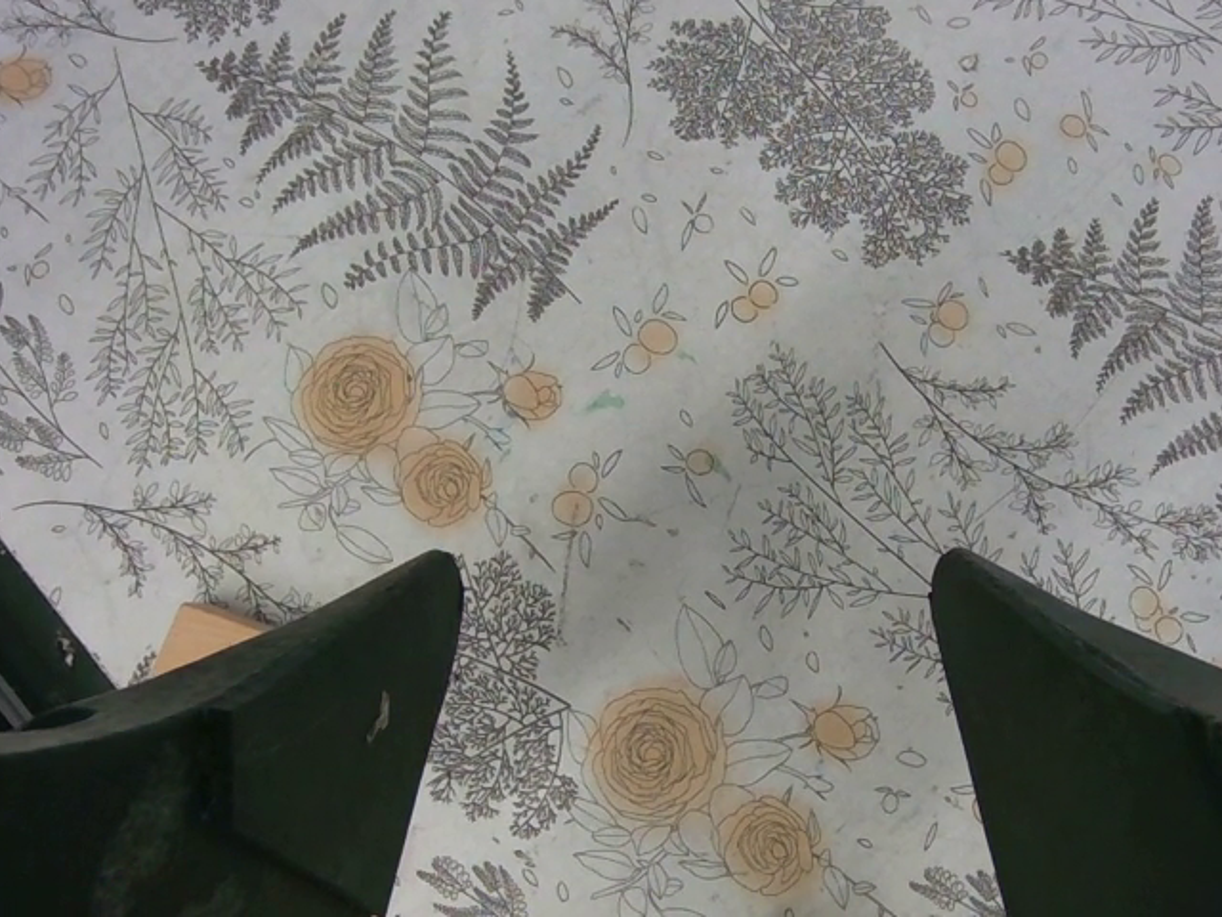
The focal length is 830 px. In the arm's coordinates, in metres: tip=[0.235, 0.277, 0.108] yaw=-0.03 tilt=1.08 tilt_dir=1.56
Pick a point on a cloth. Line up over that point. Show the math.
Cloth: at (688, 304)
Where the gripper would land: (712, 597)
Offset right in the picture: about -0.007 m
Offset up in the picture: about 0.094 m
Picture right, in the arm's axes = (cos(yaw), sin(yaw)) = (cos(-0.03), sin(-0.03)) = (1.000, -0.030)
Picture up, in the arm's axes = (-sin(yaw), cos(yaw)) = (0.030, 1.000)
Move = offset right * picture right + offset up * picture up = -0.007 * (1.000, -0.030) + 0.094 * (0.030, 1.000) = (-0.004, 0.094) m
Target = tip + move = (0.235, 0.277) + (-0.004, 0.094) = (0.231, 0.371) m
Distance to move = sqrt((-0.004)^2 + 0.094^2) = 0.094 m
Already lined up (within 0.02 m)? 0.094 >= 0.02, so no
